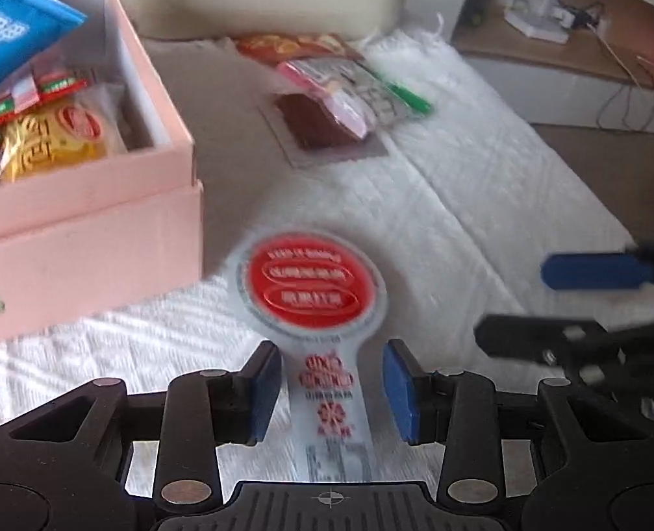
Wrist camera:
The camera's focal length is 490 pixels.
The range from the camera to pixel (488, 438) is 7.5 cm.
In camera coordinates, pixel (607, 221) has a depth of 27.8 cm.
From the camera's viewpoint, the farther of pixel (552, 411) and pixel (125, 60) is pixel (125, 60).
